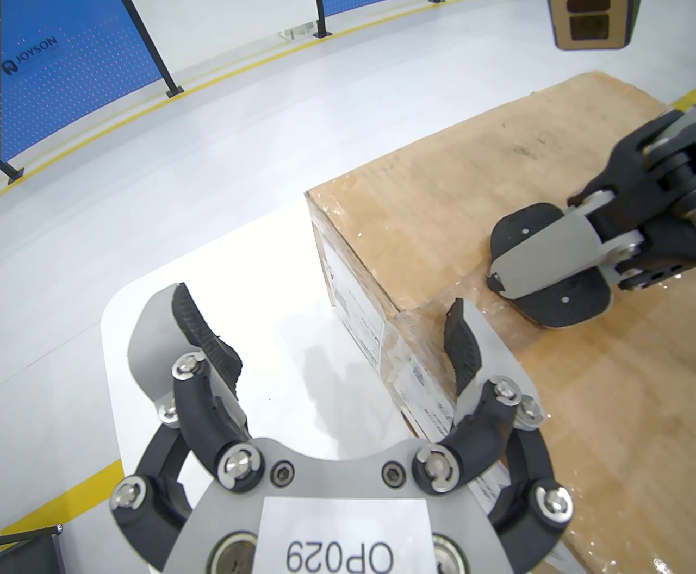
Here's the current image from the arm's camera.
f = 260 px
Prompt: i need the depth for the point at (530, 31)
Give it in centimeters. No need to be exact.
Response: about 205 centimeters

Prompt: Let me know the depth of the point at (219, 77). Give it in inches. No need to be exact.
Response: about 80 inches

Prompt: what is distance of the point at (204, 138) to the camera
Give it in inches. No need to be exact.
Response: about 63 inches

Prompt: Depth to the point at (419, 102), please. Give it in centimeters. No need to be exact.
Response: about 161 centimeters

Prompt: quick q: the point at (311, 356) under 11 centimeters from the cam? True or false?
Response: false

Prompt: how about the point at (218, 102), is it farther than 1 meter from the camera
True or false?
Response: true

